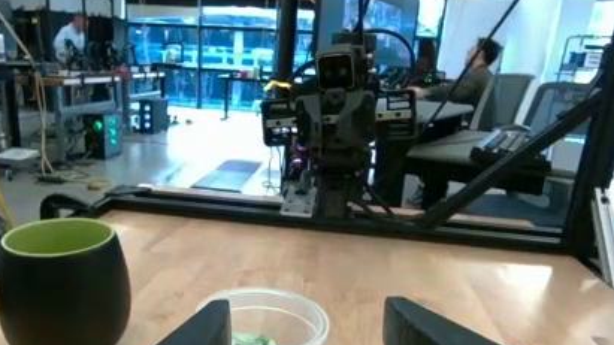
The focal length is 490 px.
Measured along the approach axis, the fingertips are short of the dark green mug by 22.5 centimeters.
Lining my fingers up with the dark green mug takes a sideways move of 15.5 centimeters left.
